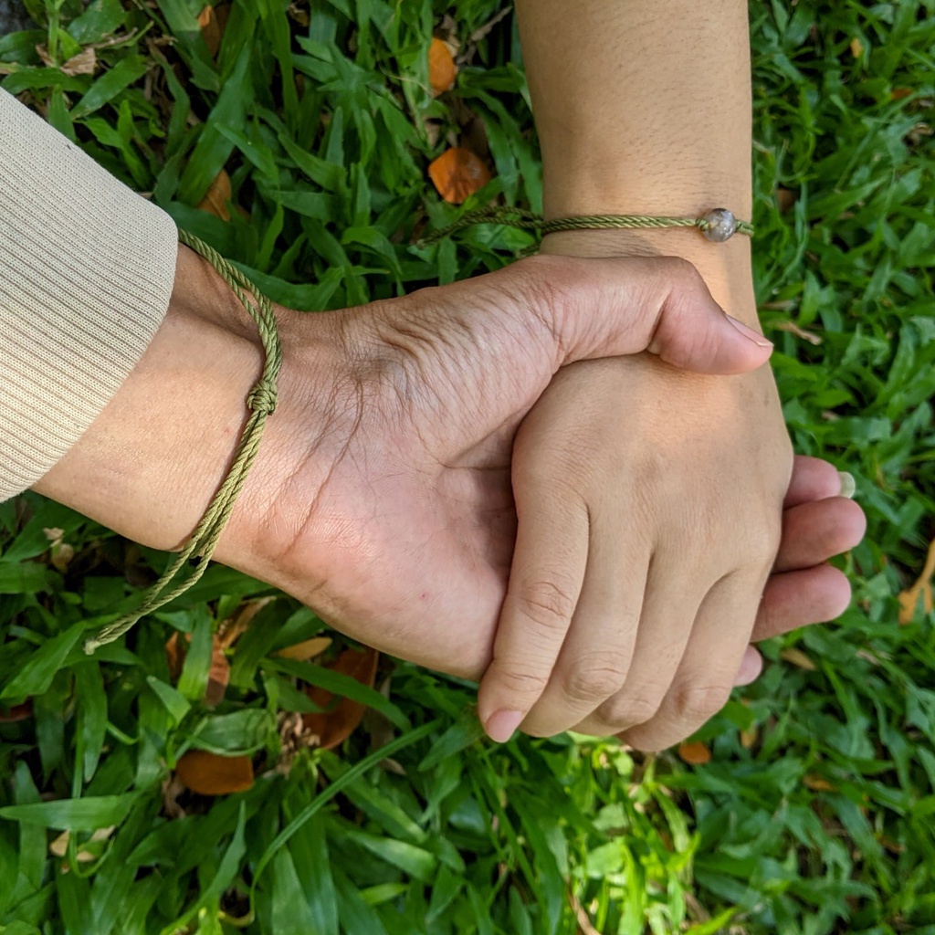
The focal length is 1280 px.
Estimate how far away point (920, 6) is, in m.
0.504
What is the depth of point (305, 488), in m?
0.321
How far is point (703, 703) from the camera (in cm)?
39.3
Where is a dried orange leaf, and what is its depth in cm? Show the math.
Position in the image: (344, 708)
Edge pixels: (319, 745), (365, 649)
Span in the image = sqrt((365 - 319)^2 + (745 - 649)^2) = 106 px
Real span: about 3.2 cm
Distance = focal length * real span / span in the image = 1280 * 3.2 / 106 = 38.6 cm
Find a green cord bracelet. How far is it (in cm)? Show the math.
Position in the image: (241, 455)
Edge pixels: (118, 637), (264, 298)
Span in the image = sqrt((264 - 118)^2 + (637 - 298)^2) = 369 px
Real span: about 9.1 cm
Distance = focal length * real span / span in the image = 1280 * 9.1 / 369 = 31.6 cm
